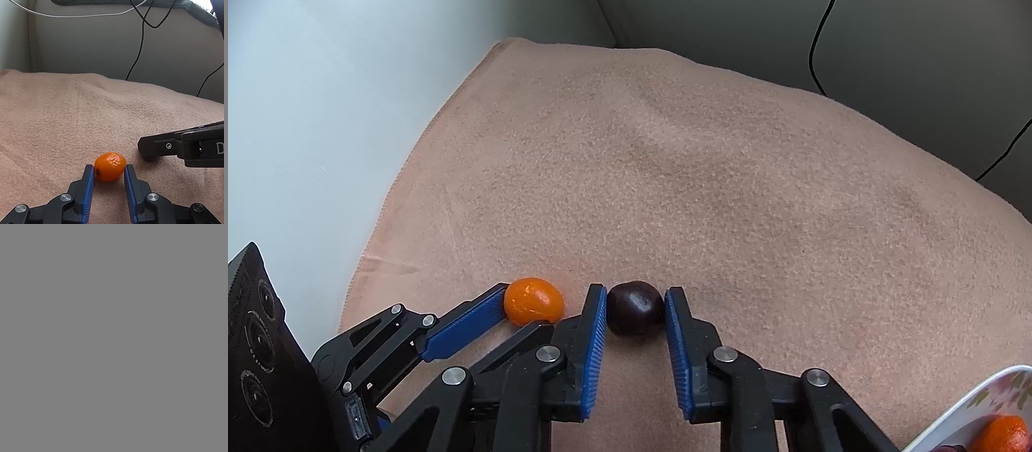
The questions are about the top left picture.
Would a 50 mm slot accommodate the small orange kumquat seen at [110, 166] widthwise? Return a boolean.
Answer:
True
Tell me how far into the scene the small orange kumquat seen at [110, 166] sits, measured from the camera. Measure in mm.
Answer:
116 mm
